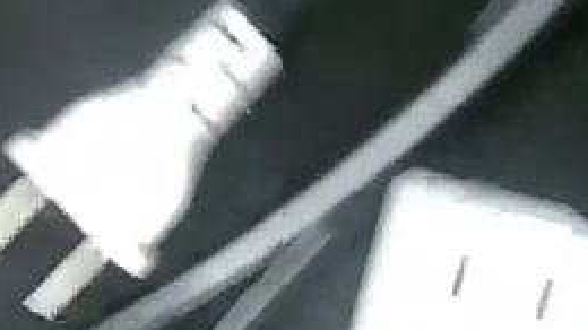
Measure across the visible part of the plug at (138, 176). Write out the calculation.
Real size ≈ 2.2 cm
Edge pixels: (87, 98), (172, 227)
Size in the image = √((172 - 87)² + (227 - 98)²) = 154 px
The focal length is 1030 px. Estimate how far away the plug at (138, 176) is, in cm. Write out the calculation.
Distance = focal length × real size / size in the image = 1030 × 2.2 / 154 = 14.7 cm
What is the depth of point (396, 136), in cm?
14.7
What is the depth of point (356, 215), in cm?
15.3
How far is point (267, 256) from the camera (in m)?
0.154
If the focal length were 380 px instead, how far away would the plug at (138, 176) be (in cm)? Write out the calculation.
Distance = focal length × real size / size in the image = 380 × 2.2 / 154 = 5.4 cm
